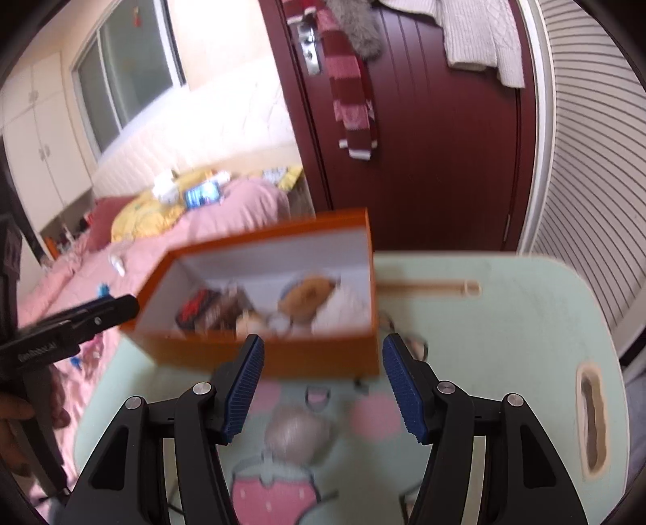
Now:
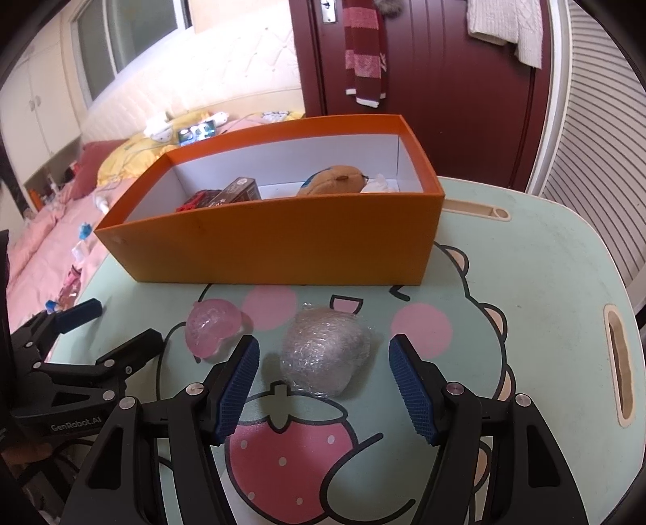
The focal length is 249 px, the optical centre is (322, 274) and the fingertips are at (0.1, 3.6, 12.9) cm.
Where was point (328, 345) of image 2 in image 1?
[299, 431]
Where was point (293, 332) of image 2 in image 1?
[274, 421]
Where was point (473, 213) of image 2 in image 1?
[442, 294]
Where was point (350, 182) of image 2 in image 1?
[317, 296]
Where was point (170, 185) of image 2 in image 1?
[177, 275]
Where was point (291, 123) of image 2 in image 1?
[271, 225]
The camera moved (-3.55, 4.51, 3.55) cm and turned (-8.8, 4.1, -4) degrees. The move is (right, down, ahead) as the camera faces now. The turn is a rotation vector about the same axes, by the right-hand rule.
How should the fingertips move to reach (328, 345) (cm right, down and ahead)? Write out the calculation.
Same point in image 1: (299, 431)
Lens distortion: too large to triangulate
Estimated depth ≈ 10.1 cm
Right of the camera = (x − centre x) × depth ÷ focal length = (328 − 322) × 10.1 ÷ 249 = 0.2 cm
Down from the camera = (y − centre y) × depth ÷ focal length = (345 − 274) × 10.1 ÷ 249 = 2.9 cm
Offset = (right, down, depth) − fingertips = (0.2, 2.9, 10.1) − (0.1, 3.6, 12.9) = (0.1, -0.7, -2.8) cm
Is that point where the fingertips would close? maybe
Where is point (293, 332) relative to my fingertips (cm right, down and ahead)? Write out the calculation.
Same point in image 1: (274, 421)
Lens distortion: too large to triangulate
Estimated depth ≈ 10.9 cm
Right of the camera = (x − centre x) × depth ÷ focal length = (293 − 322) × 10.9 ÷ 249 = -1.3 cm
Down from the camera = (y − centre y) × depth ÷ focal length = (332 − 274) × 10.9 ÷ 249 = 2.5 cm
Offset = (right, down, depth) − fingertips = (-1.3, 2.5, 10.9) − (0.1, 3.6, 12.9) = (-1.4, -1.1, -2.0) cm
Is that point where the fingertips would close? maybe
